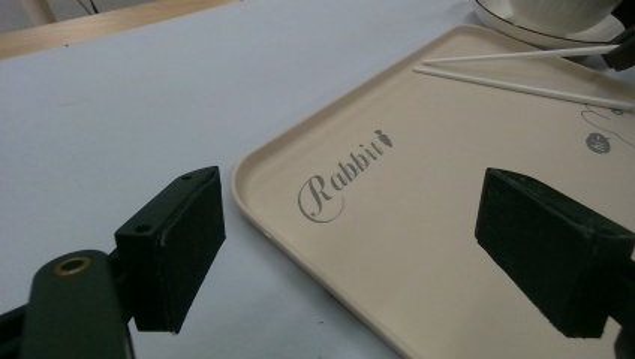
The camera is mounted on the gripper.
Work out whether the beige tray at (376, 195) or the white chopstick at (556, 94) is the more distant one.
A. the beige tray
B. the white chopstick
B.
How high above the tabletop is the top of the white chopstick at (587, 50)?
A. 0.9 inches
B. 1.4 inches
B.
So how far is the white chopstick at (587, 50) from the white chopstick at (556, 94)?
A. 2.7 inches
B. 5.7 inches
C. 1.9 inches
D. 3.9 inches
A.
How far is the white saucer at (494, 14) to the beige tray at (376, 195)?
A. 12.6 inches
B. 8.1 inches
A.
